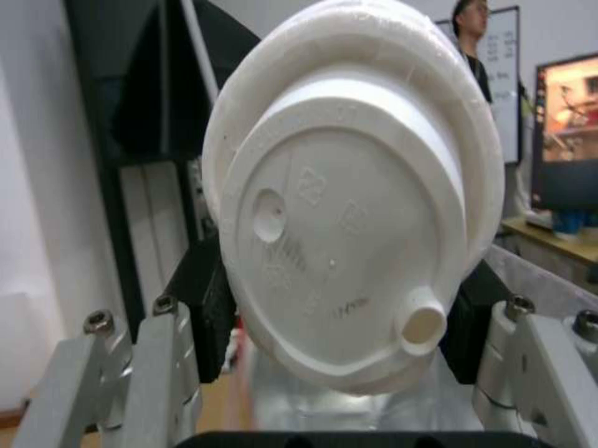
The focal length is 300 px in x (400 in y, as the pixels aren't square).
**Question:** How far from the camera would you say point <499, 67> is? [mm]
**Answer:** Around 2294 mm.

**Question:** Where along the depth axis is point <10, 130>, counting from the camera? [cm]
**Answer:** The camera is 64.1 cm from point <10, 130>.

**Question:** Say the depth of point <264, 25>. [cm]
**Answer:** It's 232.0 cm away.

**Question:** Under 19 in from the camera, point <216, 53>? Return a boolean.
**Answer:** False

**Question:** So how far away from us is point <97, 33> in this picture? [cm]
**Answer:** Approximately 66.9 cm.

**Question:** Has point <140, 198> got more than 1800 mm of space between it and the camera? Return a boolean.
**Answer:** False

